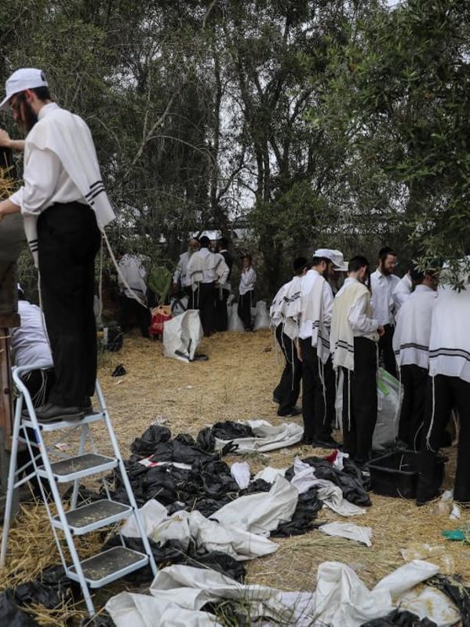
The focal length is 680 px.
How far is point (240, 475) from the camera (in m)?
6.055
